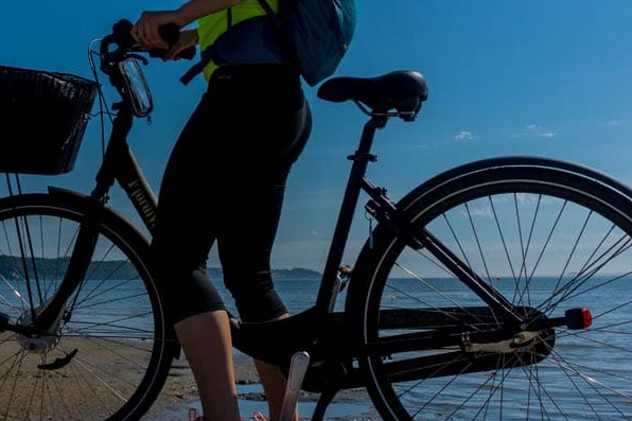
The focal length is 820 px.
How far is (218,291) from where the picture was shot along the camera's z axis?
9.16 feet

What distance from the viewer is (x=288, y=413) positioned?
2746 millimetres

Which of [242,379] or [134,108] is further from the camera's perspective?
[242,379]

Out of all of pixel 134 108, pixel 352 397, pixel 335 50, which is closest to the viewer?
pixel 335 50

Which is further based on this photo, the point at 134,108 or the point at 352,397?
the point at 352,397

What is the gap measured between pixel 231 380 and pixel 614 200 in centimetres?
132

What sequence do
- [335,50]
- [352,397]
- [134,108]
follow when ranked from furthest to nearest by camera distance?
1. [352,397]
2. [134,108]
3. [335,50]

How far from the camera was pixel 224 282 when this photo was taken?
9.55 feet

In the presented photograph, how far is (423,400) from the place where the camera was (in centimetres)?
580

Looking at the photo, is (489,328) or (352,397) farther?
(352,397)

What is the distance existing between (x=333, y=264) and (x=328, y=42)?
740 millimetres

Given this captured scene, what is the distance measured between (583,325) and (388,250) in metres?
0.62

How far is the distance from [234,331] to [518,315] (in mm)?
937

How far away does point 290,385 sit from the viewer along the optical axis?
8.78 feet

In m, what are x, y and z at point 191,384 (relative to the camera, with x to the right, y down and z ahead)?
(-0.90, 1.25, 5.92)

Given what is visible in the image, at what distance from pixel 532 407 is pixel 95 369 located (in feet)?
9.46

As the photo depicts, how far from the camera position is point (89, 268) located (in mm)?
3156

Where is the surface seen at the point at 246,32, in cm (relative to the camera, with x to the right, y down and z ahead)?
(-22, -56, 252)

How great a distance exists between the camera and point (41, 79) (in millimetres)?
2897

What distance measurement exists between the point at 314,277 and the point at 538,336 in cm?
73

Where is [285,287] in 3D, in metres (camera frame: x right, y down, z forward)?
(-1.67, 4.14, 44.48)

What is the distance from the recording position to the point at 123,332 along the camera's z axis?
325cm

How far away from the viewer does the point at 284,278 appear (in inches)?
141
